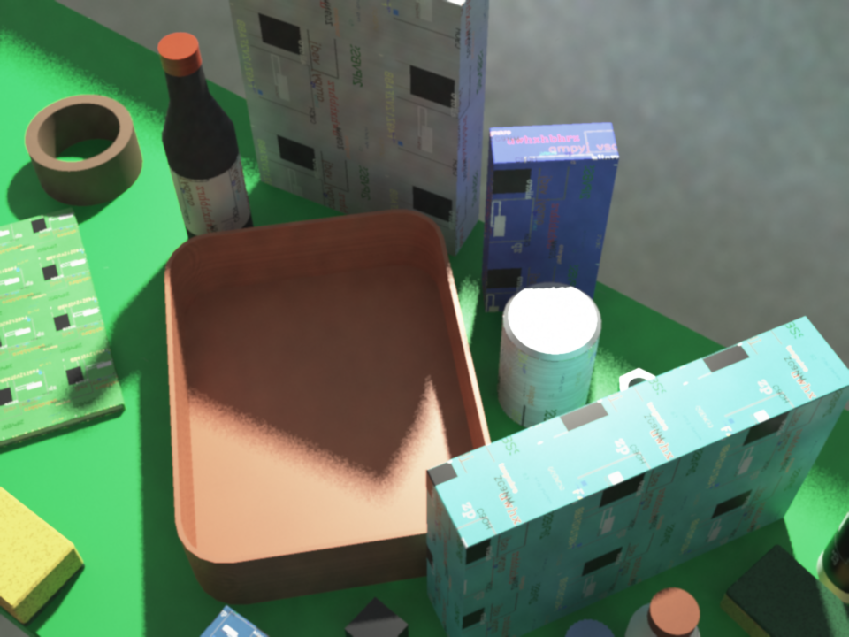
[request] Which one is farther, camera-wise: the surface at (210, 470) or the box @ (628, 484)? Tell me briefly.
[reply] That would be the surface at (210, 470).
[request] how far away is the bottle @ (201, 145) from the surface at (210, 470)
Tell me briefly.
[reply] My estimate is 25.9 cm.
[request] Estimate the distance from the camera to the can @ (546, 352). Tell me briefly.
[reply] Roughly 85.8 cm from the viewpoint.
[request] 200 cm: is the bottle @ (201, 145) farther than that from the camera?
[reply] No
[request] distance from camera to the surface at (87, 310)? Tell me briefly.
[reply] About 100.7 cm from the camera.
